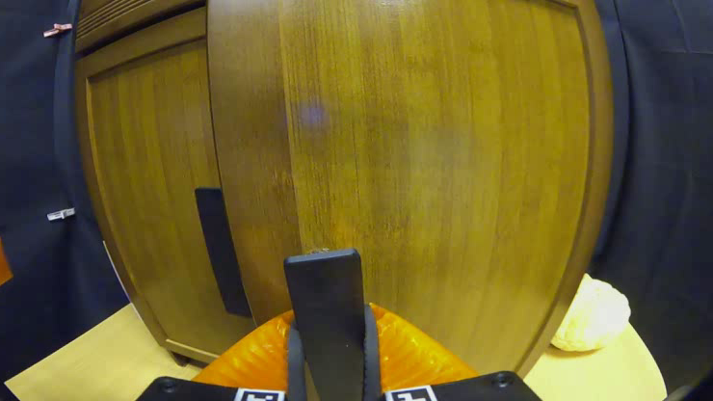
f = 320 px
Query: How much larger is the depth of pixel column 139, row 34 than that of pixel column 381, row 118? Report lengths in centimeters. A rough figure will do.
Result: 6
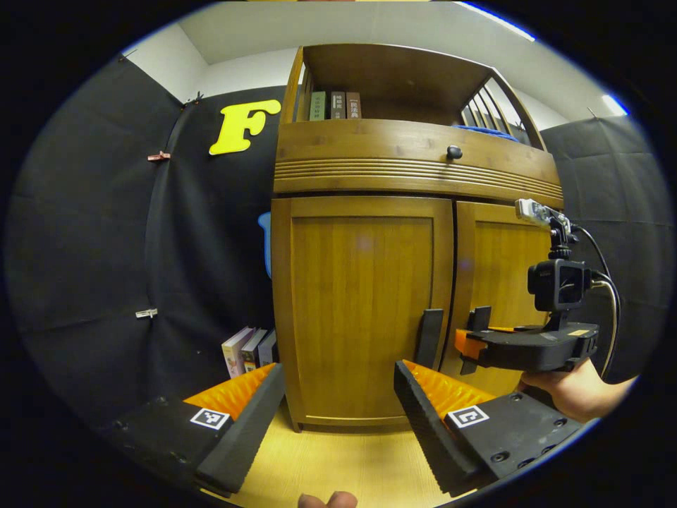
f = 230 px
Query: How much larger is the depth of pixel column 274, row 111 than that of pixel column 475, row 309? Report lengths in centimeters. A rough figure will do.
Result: 47
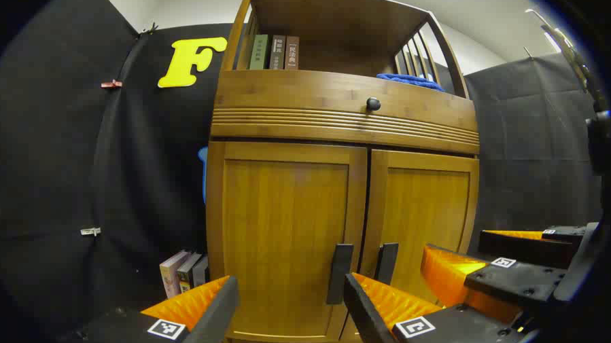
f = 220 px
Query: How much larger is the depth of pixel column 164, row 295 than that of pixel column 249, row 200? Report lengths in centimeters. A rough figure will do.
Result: 35
